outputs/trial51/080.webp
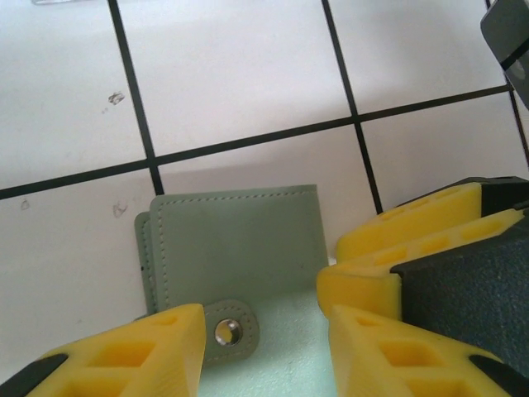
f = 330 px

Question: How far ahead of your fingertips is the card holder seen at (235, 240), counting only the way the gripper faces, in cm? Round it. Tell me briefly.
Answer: Something like 4 centimetres.

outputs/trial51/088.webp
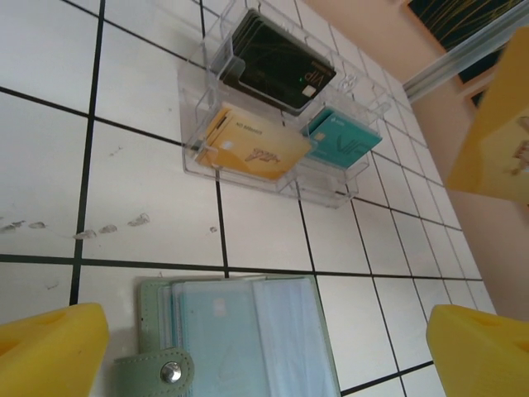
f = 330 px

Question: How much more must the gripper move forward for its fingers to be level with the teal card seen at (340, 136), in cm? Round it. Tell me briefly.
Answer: Something like 24 centimetres.

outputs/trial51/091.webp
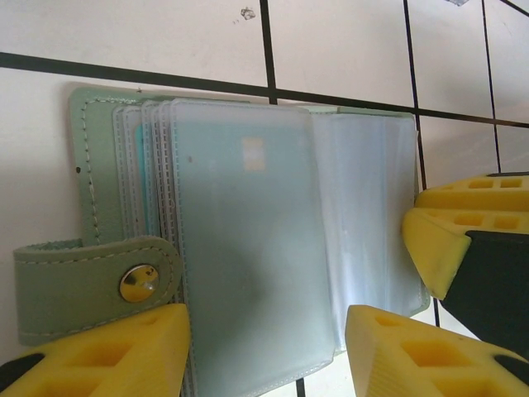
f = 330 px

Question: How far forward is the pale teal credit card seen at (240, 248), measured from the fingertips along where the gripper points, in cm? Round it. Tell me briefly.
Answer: Approx. 2 centimetres.

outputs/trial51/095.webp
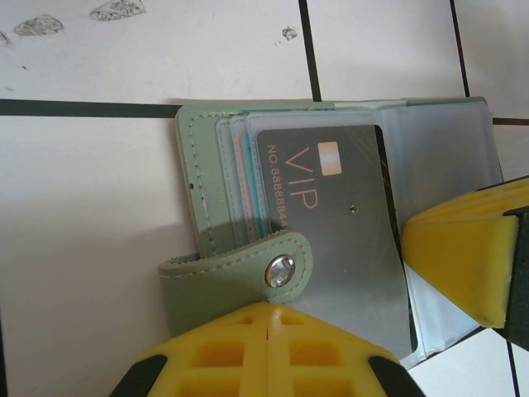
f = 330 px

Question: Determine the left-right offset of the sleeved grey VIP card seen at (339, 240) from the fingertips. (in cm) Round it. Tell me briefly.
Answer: My estimate is 2 centimetres right.

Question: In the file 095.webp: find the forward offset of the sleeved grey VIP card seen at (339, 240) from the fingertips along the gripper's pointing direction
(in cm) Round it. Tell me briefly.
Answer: Approx. 2 centimetres.

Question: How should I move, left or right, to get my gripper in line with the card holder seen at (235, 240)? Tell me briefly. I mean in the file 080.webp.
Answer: Left, I think.

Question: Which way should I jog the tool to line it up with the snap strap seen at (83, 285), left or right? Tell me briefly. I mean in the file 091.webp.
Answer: The answer is left.

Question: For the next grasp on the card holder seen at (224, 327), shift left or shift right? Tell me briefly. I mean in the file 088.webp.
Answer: For the card holder seen at (224, 327), it's left.

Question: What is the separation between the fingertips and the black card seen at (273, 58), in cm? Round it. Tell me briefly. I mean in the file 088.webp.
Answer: I estimate 21 centimetres.

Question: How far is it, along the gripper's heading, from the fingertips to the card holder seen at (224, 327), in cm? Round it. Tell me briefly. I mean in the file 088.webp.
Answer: Looks like 8 centimetres.

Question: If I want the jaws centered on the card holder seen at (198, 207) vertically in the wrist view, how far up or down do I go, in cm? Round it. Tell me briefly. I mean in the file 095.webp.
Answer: A correction of 3 centimetres up.

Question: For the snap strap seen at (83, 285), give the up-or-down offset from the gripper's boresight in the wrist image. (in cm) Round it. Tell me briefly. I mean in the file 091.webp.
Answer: Should be 2 centimetres up.

